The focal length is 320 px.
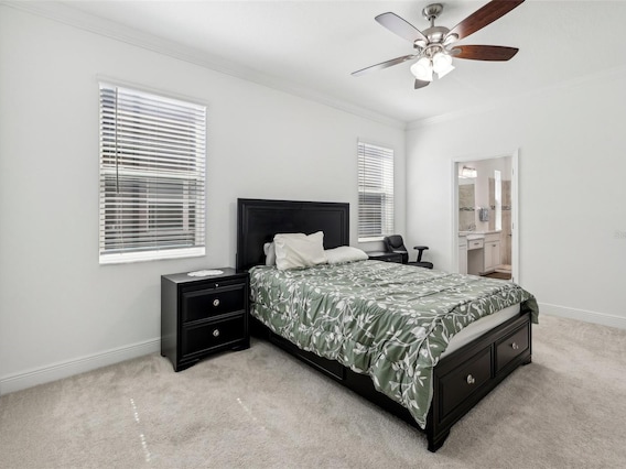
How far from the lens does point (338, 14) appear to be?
98.9 inches

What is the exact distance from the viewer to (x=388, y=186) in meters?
5.27

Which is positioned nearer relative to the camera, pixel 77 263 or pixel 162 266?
pixel 77 263

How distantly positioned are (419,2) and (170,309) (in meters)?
3.06

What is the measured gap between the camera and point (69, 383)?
2.25 meters

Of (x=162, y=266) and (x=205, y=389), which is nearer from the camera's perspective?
(x=205, y=389)

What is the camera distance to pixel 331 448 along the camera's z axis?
65.6 inches

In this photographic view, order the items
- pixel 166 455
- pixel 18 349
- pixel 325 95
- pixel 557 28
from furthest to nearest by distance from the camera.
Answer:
1. pixel 325 95
2. pixel 557 28
3. pixel 18 349
4. pixel 166 455

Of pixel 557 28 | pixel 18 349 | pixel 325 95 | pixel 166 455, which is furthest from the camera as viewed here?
pixel 325 95

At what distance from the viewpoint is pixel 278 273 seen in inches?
116

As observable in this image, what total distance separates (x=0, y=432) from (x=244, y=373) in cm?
142

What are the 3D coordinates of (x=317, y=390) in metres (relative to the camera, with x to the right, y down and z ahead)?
(0.03, 1.09, 2.23)

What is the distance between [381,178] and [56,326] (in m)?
4.43

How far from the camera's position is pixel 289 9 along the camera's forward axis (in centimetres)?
243

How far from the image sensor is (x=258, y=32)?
2719 millimetres

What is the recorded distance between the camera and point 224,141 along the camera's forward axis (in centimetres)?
324

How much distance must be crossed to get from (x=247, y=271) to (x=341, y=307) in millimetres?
1298

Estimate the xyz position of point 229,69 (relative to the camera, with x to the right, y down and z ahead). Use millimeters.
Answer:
(-866, -1702, 3250)

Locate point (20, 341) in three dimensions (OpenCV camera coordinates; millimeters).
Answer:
(-2085, 764, 2179)

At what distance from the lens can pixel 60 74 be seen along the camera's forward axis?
2.32 meters

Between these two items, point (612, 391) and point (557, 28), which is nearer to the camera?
point (612, 391)

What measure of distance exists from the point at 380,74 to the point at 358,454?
355cm

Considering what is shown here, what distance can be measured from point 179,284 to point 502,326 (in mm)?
2409
